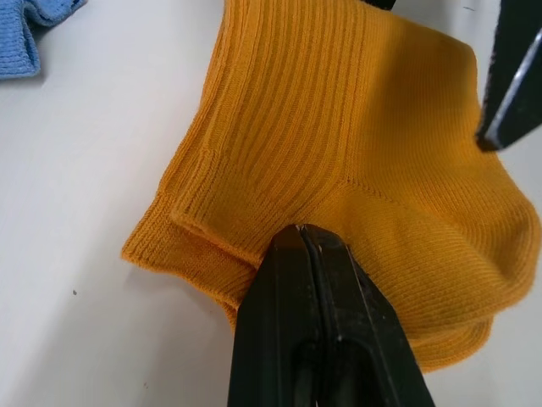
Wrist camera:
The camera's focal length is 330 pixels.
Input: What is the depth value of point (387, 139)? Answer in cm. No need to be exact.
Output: 11 centimeters
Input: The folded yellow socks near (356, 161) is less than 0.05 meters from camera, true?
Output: no
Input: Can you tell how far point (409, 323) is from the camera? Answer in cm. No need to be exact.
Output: 8 centimeters
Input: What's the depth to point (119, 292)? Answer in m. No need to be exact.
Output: 0.10 meters
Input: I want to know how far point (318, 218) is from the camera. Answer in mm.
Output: 99 millimeters
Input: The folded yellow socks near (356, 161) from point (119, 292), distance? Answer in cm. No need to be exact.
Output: 8 centimeters
